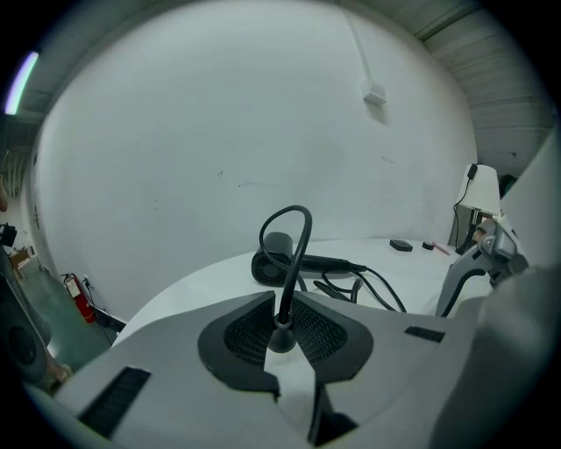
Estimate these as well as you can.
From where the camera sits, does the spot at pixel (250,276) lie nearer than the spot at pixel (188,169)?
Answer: Yes
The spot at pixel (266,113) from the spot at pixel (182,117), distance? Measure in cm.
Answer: Approximately 26.7 cm
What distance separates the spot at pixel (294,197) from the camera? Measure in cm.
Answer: Approximately 39.4 cm
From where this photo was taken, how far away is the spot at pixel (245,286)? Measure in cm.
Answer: Approximately 21.1 cm
